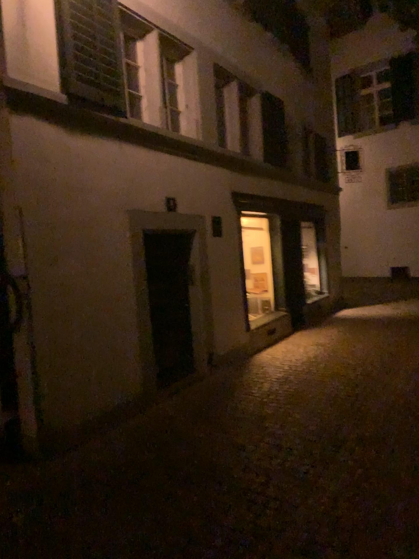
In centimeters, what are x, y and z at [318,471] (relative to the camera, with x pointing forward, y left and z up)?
(334, -79, -143)

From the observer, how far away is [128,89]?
186 inches

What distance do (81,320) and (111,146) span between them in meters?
1.72

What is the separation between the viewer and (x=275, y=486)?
3160 millimetres

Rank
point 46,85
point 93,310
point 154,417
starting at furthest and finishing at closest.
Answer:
1. point 154,417
2. point 93,310
3. point 46,85

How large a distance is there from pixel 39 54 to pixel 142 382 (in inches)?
126

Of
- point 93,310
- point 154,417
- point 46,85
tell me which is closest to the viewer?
point 46,85

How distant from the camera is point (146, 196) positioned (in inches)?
197

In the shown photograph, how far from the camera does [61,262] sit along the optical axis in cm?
390

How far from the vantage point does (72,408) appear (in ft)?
12.9

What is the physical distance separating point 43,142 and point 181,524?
117 inches

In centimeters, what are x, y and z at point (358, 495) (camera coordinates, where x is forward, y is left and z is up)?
(298, -96, -143)

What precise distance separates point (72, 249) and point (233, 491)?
2.33 m

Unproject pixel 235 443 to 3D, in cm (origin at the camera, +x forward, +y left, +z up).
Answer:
(388, -23, -142)

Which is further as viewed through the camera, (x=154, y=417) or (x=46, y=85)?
(x=154, y=417)

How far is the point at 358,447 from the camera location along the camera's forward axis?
367 cm

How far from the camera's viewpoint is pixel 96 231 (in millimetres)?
4297

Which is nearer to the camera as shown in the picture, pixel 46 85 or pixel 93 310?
pixel 46 85

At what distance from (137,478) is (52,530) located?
0.73 metres

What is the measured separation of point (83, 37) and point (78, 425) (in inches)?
133

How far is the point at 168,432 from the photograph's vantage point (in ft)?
13.7

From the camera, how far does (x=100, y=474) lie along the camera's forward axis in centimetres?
342
